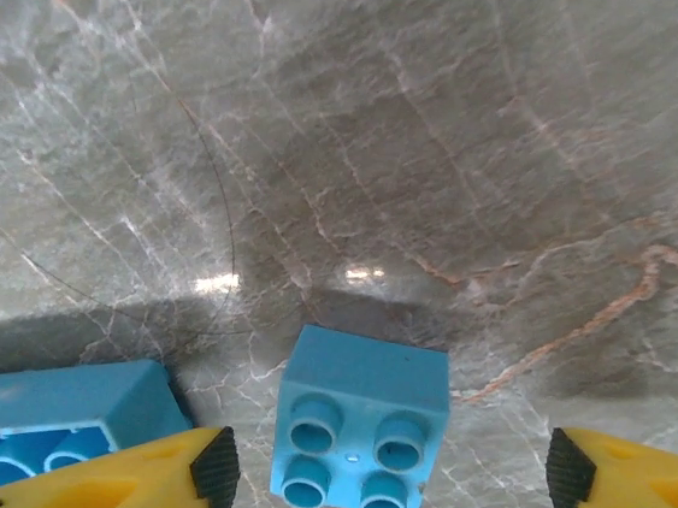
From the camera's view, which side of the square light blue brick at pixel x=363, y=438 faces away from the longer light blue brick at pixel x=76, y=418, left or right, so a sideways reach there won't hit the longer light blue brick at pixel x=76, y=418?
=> right
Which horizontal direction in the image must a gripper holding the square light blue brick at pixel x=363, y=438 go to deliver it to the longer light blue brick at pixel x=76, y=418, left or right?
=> left
